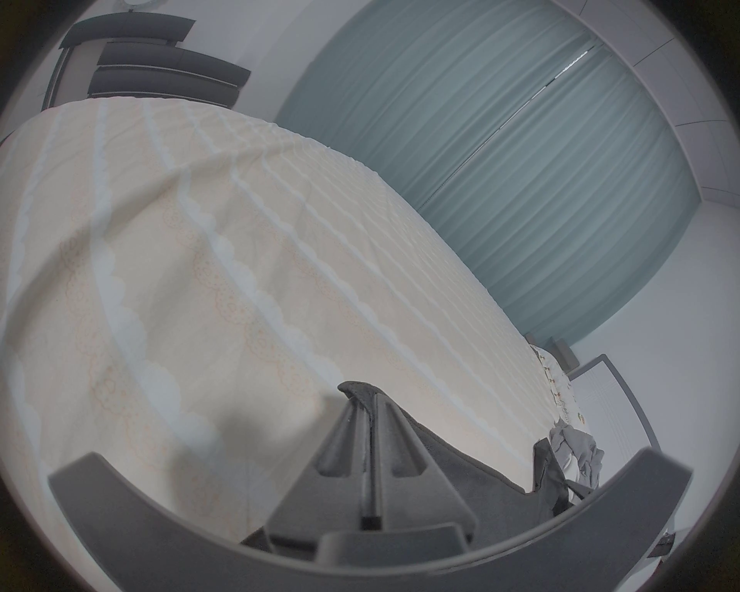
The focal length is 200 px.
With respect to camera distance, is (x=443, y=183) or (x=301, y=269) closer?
(x=301, y=269)

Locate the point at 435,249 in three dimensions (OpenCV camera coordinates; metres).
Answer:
(0.228, -0.162, 0.661)

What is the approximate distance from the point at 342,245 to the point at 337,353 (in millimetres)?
145

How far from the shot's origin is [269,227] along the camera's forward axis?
0.172m

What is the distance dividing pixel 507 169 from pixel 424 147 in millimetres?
574

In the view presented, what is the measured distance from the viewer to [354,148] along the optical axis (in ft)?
4.391

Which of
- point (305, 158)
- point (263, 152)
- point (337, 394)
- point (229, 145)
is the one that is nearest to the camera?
point (337, 394)

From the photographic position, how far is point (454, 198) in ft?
3.997

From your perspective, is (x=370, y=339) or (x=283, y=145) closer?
(x=370, y=339)

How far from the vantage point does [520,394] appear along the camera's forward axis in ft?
1.212

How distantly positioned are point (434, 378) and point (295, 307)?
156mm

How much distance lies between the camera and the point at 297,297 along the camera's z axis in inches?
5.80

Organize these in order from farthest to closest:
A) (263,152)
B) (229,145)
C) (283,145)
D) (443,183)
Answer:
(443,183), (283,145), (263,152), (229,145)

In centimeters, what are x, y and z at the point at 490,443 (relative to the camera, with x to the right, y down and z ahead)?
(15.0, 18.2, 18.8)

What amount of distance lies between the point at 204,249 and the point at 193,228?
0.073ft

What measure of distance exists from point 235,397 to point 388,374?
11.5 cm

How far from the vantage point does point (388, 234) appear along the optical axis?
15.36 inches

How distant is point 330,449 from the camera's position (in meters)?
0.056

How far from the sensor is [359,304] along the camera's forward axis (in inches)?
7.56

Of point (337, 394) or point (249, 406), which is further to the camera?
point (337, 394)

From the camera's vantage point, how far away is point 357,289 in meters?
0.204

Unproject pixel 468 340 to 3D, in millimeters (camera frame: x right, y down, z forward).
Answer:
(179, 80, 333)

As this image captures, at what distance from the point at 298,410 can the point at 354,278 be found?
0.472 ft
